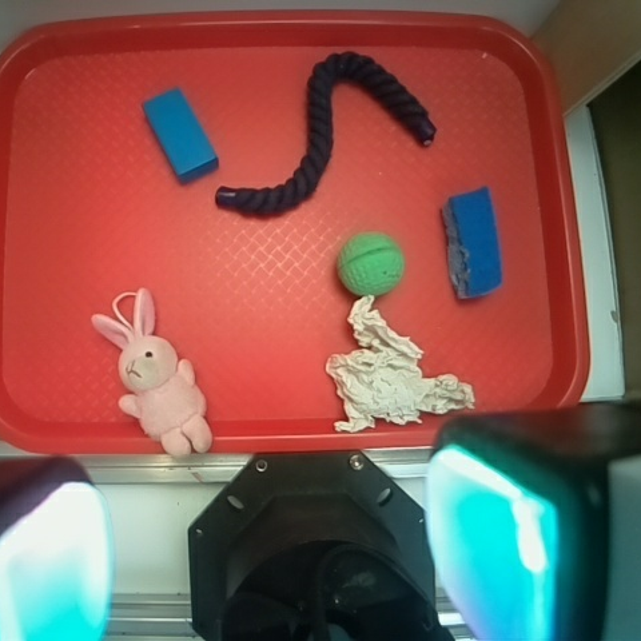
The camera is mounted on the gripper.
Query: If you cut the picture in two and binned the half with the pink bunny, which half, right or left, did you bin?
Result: Left
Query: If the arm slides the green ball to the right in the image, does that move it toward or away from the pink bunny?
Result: Away from
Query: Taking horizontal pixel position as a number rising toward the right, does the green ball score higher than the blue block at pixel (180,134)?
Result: Yes
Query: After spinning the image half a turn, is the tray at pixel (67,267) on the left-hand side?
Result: No
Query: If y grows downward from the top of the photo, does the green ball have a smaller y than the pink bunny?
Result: Yes
